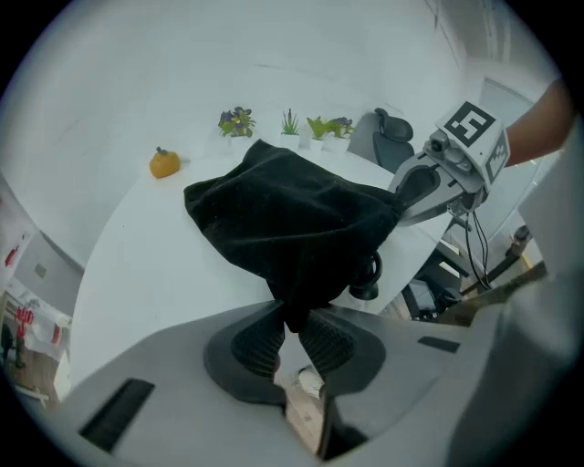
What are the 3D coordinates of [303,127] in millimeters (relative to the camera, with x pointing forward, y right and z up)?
(504, 53, 455)

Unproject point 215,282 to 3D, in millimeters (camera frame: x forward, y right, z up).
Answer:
(134, -81, -53)

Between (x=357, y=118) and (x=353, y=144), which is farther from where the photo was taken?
(x=353, y=144)

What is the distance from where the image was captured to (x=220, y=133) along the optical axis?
14.07 inches

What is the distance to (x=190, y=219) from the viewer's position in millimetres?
199

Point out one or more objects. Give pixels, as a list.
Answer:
- small orange pumpkin (164, 162)
- cloth (292, 219)

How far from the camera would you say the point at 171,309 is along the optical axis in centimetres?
10.5

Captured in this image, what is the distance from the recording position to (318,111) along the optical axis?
47.4 cm

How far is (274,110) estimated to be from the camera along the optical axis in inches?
16.37

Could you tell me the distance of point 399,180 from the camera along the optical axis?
6.68 inches

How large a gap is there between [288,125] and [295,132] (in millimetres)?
35

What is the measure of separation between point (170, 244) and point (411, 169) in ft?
1.209

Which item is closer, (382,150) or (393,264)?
(393,264)

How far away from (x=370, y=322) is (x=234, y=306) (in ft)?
0.376

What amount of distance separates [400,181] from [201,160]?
573 millimetres

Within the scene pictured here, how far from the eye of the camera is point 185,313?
4.18 inches

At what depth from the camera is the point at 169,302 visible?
0.109m
